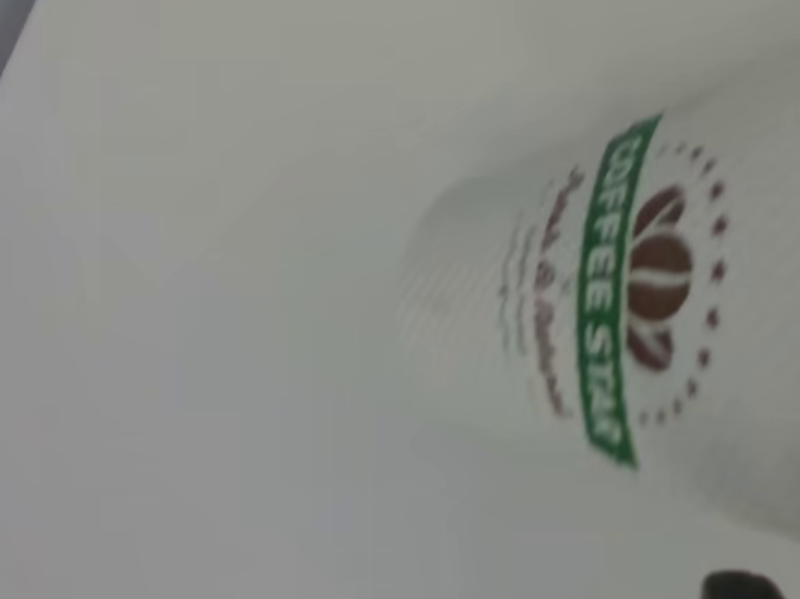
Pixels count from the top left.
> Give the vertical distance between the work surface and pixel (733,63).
0mm
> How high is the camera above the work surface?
241mm
